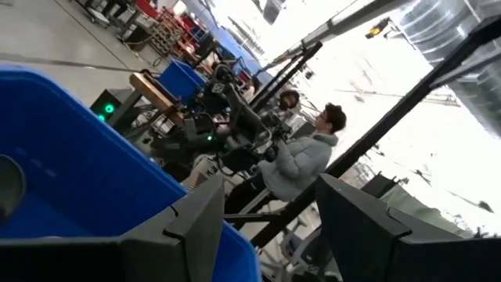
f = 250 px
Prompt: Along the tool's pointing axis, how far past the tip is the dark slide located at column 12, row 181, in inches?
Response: around 8.7 in

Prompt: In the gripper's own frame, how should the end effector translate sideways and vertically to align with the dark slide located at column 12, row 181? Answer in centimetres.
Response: left: 35.3 cm and down: 11.8 cm

